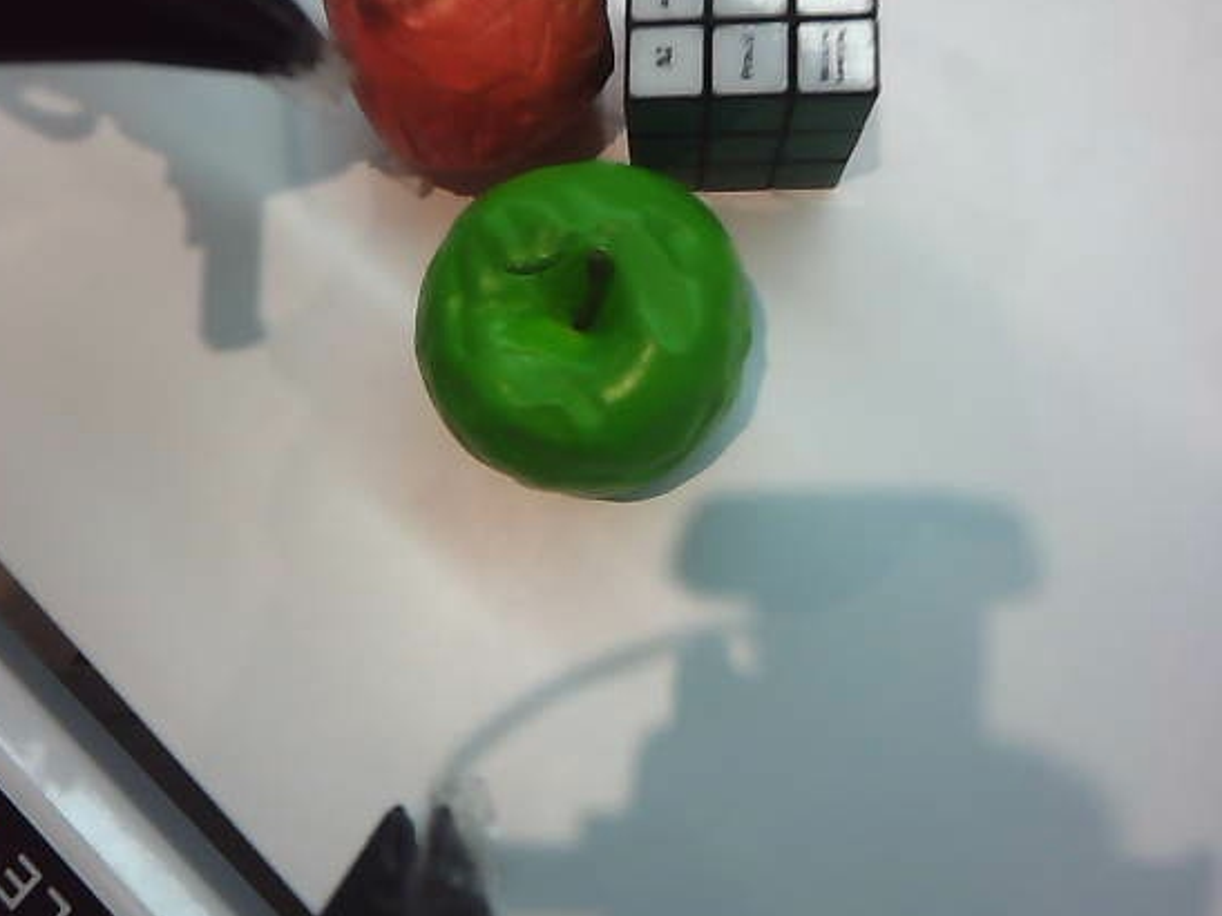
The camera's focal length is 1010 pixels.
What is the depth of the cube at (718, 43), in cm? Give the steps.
Actual span ≈ 5.5 cm
Endpoints: (628, 43), (876, 43)
Span in pixels = 876 − 628 = 248 px
Depth = focal length × actual span ÷ span in pixels = 1010 × 5.5 ÷ 248 = 22.4 cm
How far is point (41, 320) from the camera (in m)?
0.31
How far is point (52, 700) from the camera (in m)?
0.29
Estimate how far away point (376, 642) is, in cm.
28.2
